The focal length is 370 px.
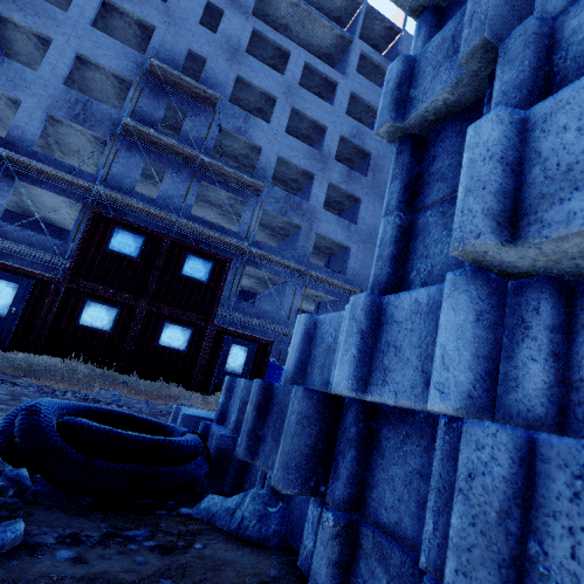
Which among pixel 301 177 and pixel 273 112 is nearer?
pixel 273 112

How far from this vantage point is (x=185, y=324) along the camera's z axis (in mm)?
13599

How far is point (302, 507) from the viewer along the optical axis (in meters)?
1.61

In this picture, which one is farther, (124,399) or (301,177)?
(301,177)

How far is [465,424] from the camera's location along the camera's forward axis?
83cm

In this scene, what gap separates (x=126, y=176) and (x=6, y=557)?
75.3ft

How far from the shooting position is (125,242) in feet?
43.6

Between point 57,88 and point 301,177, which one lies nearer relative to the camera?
point 57,88

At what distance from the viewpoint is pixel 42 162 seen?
19.9m

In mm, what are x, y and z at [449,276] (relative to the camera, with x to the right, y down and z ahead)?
(438, -40, 1010)

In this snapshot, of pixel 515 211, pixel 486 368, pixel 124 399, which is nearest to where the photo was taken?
pixel 515 211

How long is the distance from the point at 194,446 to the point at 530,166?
2.03 metres

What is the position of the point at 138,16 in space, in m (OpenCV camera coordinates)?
(-8.87, -16.04, 23.20)

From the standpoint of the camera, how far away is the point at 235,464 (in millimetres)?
2340

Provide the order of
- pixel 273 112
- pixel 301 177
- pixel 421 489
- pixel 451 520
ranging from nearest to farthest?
pixel 451 520, pixel 421 489, pixel 273 112, pixel 301 177

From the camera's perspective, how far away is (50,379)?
22.0 feet

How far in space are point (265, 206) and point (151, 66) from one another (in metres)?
9.67

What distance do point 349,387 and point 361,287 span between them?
84.5 feet

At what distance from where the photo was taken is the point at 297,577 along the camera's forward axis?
1318 mm

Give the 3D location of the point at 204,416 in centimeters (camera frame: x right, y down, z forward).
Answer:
(-76, 109, 328)

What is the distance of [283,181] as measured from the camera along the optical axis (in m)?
29.4

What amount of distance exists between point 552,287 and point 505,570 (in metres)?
0.63

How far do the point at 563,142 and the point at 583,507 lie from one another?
0.73 meters
